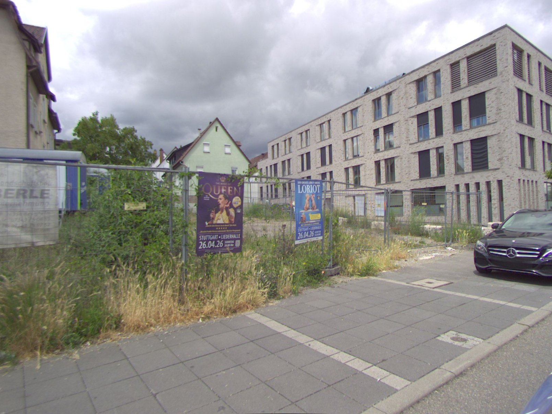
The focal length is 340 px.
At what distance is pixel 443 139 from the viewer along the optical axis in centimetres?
2930

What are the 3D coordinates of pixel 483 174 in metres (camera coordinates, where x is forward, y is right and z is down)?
(26.14, 16.16, -2.43)

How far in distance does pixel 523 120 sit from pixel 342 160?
791 inches

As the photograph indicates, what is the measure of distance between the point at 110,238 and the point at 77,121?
135 feet

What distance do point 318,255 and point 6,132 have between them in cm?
1649

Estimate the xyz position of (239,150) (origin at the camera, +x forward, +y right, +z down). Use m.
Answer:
(39.31, -4.20, -6.17)

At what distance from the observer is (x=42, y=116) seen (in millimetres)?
22566

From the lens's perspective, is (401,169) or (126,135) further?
(126,135)

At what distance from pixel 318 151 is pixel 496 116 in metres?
24.5

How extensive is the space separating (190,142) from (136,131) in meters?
6.87

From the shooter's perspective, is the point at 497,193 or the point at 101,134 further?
the point at 101,134

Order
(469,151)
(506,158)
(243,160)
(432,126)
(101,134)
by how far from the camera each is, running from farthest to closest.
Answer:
(101,134) > (243,160) > (432,126) > (469,151) > (506,158)

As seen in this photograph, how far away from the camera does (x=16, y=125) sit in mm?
16227

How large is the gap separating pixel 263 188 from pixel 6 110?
49.5 m

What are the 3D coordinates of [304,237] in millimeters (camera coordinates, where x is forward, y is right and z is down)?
(6644, 555, 578)

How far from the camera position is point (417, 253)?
34.0ft

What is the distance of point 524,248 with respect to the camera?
6.72m

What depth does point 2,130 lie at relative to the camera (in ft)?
52.4

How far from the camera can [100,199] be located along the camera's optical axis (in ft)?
20.3

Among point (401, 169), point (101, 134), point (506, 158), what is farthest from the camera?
point (101, 134)

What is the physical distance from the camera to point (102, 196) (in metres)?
6.51

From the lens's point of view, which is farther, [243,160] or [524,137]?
[243,160]

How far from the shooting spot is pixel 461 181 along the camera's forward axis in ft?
91.4
